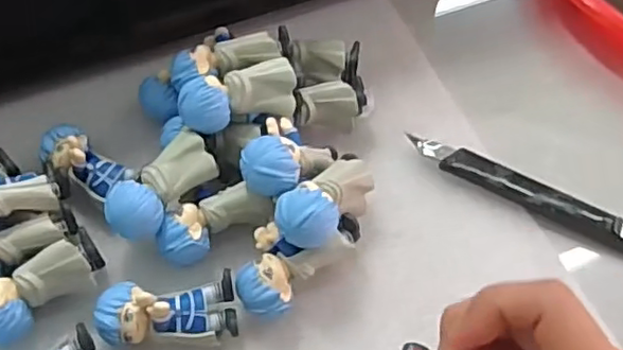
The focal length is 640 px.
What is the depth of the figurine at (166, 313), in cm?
28.4
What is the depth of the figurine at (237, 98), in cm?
30.8
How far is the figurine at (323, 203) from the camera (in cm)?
29.4
